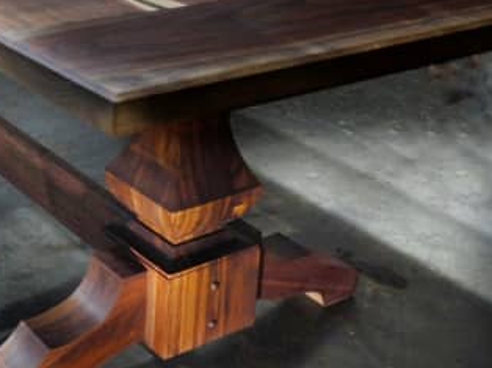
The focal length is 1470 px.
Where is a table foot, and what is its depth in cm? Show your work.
Location: (303, 273)
Edge pixels: (262, 262), (354, 288)
Span in the image = sqrt((354 - 262)^2 + (288 - 262)^2) = 96 px
Actual span: about 32.4 cm
Depth = focal length * actual span / span in the image = 1470 * 32.4 / 96 = 496.1 cm
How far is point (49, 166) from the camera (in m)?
5.054
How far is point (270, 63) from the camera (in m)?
3.977
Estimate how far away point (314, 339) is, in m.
5.026
